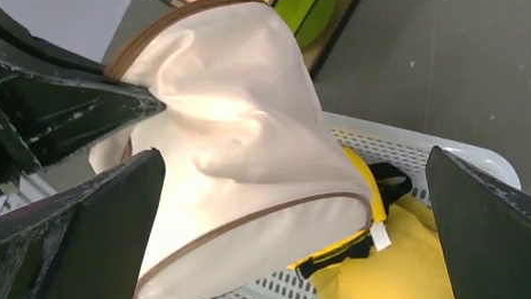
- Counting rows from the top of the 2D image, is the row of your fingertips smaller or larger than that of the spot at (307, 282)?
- smaller
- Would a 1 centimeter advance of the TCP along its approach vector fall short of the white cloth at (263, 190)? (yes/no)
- yes
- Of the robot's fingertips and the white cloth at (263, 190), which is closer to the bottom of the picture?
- the white cloth at (263, 190)
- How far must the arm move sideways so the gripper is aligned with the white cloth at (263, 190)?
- left by 1.8 centimeters
